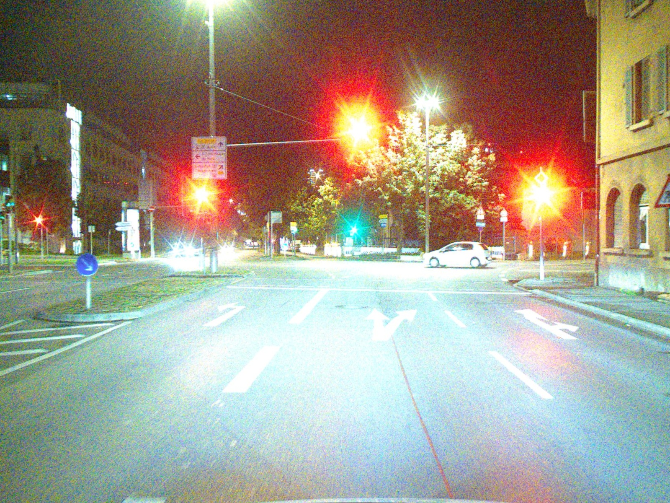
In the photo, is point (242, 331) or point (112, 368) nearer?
point (112, 368)

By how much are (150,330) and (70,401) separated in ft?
17.2

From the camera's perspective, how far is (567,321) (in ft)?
44.8

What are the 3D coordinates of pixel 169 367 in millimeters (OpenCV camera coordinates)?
(-2090, 1402, 8647)

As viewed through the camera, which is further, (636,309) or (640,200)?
(640,200)

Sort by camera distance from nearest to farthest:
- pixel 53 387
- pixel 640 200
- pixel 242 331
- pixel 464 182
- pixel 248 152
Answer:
pixel 53 387
pixel 242 331
pixel 640 200
pixel 248 152
pixel 464 182

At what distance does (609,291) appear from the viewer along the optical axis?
20044 millimetres

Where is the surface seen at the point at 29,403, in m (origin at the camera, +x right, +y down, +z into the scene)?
(-2.95, 1.40, 6.65)

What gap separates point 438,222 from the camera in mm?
60472

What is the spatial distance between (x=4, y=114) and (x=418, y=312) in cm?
7765

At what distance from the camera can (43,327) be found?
476 inches

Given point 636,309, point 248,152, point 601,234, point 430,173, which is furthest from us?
point 430,173

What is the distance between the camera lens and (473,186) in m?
59.6

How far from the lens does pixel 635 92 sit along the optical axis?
754 inches

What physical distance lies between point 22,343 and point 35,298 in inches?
356

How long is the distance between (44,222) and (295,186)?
27.7m

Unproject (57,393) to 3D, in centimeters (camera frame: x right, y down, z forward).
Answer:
(-285, 139, 706)

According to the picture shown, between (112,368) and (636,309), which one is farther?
(636,309)

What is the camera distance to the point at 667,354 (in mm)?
9701

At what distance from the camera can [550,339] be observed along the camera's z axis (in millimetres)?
11200

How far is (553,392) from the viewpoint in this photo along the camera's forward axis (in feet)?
23.5

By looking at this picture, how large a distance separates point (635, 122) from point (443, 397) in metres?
15.2

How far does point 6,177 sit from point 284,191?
32.1 meters
